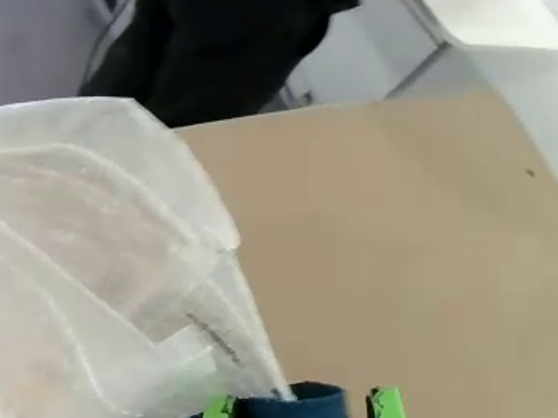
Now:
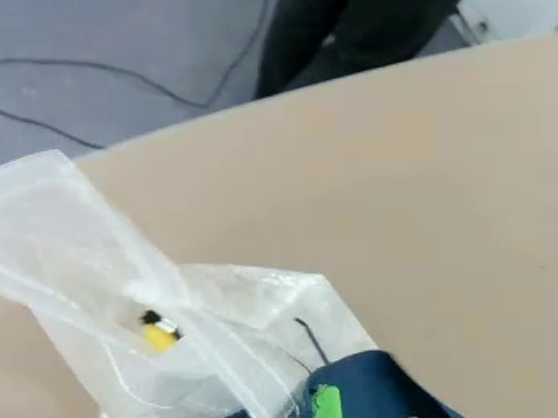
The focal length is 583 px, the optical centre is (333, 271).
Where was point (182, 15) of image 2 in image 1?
[16, 64]
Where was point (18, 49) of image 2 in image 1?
out of view
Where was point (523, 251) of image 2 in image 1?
[361, 300]
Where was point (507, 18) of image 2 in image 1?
[333, 90]
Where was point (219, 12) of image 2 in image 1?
[52, 65]
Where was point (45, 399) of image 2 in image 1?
out of view
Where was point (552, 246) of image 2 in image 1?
[388, 296]
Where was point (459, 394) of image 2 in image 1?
out of view
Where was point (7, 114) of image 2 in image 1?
out of view
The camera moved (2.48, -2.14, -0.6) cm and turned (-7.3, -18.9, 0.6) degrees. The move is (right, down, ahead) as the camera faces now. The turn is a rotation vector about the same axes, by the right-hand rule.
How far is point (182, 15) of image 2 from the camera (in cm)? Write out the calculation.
In image 1: (16, 64)
Lens distortion: too large to triangulate
Depth: about 154.6 cm
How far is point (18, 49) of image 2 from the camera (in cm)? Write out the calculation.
In image 1: out of view, so can't triangulate
Depth: about 136.3 cm
